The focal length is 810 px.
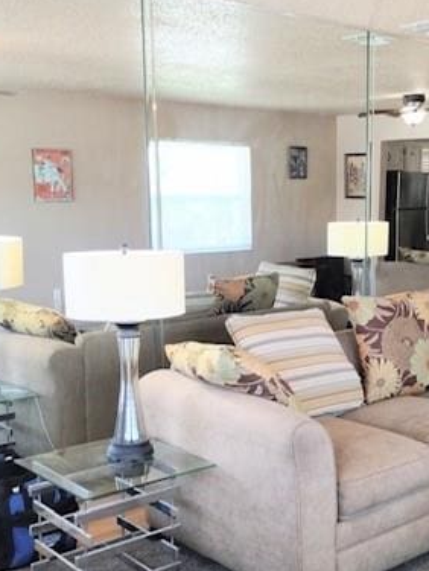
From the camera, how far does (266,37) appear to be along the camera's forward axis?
4.66 meters

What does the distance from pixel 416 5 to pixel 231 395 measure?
2.48 m

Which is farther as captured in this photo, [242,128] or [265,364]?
[242,128]

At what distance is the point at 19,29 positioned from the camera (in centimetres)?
425

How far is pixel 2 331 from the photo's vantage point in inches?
161

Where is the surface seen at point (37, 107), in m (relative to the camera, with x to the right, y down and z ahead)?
(-0.88, -0.88, 4.18)

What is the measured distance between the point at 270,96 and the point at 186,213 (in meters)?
1.07

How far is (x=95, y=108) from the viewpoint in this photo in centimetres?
432

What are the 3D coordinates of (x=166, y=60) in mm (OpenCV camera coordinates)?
(-255, -1217, 4520)

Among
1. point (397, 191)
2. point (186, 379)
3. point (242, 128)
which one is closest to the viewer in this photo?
point (186, 379)

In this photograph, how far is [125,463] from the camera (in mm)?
2903

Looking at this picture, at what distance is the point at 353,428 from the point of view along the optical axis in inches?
125

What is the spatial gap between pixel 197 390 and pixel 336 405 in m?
0.75

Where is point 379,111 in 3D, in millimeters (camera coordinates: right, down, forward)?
(1131, -1186, 5581)

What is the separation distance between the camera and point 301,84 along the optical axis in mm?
5317

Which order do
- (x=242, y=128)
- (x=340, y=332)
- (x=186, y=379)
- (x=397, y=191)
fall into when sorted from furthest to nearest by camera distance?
(x=397, y=191), (x=242, y=128), (x=340, y=332), (x=186, y=379)

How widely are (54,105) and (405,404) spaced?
2.31m

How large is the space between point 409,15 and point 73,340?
8.35ft

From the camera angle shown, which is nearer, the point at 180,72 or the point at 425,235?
the point at 180,72

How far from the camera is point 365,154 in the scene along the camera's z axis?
548 cm

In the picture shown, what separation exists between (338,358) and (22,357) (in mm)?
1479

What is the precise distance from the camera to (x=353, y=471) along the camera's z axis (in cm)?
272
